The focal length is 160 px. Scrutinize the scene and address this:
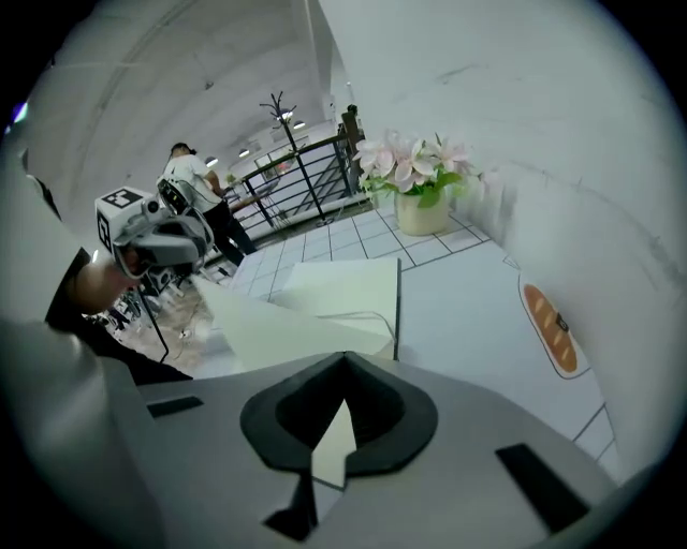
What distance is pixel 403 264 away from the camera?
0.260m

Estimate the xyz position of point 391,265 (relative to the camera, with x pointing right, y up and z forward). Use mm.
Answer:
(77, 12, 266)

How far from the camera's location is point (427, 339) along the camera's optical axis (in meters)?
0.169

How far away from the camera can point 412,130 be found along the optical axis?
37.5cm

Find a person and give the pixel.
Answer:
(193, 177)

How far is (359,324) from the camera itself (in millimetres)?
210

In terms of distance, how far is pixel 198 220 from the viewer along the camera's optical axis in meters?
0.181

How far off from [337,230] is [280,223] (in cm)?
245.5

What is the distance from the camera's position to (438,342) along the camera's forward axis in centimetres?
16.2

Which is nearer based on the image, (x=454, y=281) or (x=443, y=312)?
(x=443, y=312)

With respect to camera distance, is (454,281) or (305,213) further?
(305,213)

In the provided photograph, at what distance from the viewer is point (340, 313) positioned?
230 mm

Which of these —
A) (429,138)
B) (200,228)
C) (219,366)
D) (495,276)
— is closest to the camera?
(200,228)

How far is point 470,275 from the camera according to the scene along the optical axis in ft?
0.669

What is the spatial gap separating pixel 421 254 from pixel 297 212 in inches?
101.37

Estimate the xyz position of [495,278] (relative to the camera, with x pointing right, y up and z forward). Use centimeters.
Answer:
(21.8, -0.9, 18.5)

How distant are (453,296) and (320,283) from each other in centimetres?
21.2

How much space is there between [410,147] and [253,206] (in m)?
2.853
